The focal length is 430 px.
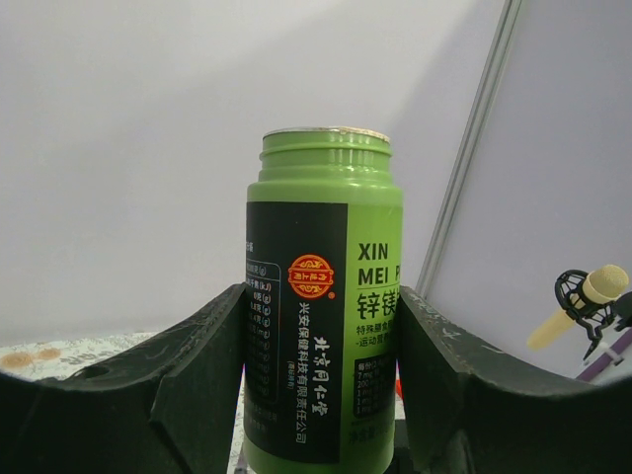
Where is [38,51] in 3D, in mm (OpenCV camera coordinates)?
(-349, -233, 540)

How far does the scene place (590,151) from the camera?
792 mm

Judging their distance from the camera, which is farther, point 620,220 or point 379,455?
point 620,220

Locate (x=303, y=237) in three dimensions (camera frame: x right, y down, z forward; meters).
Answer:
(-0.003, 0.000, 0.112)

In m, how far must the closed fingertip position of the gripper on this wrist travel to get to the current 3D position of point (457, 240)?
0.97

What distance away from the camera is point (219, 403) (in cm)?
10.6

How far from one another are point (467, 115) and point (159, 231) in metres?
0.73

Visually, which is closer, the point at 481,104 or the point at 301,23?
the point at 301,23

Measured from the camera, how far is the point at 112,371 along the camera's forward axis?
2.86 inches

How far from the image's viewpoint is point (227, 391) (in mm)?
114

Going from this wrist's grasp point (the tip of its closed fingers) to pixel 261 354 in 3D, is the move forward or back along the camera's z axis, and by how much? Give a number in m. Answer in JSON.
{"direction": "back", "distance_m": 0.028}

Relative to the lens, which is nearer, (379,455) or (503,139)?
(379,455)

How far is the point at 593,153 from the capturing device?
2.583 ft

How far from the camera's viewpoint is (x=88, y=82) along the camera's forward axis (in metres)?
0.58

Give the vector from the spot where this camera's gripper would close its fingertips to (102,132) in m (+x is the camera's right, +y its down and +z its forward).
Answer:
(-0.306, -0.168, 0.461)

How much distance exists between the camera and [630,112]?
736 millimetres

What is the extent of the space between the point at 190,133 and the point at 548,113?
0.71 meters

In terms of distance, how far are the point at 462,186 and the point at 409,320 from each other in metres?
0.99

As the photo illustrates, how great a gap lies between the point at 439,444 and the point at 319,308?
4.3 centimetres

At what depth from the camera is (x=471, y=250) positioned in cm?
101.8

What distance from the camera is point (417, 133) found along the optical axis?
0.93m

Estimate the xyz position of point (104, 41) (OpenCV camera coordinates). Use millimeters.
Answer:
(-282, -260, 571)

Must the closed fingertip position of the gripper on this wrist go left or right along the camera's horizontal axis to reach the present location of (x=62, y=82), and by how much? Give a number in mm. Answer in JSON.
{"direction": "left", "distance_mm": 334}

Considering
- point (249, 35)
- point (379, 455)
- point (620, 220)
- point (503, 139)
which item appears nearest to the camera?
point (379, 455)

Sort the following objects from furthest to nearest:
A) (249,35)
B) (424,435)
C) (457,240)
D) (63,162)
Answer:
(457,240)
(249,35)
(63,162)
(424,435)

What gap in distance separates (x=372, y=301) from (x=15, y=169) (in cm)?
62.8

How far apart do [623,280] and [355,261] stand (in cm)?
64.7
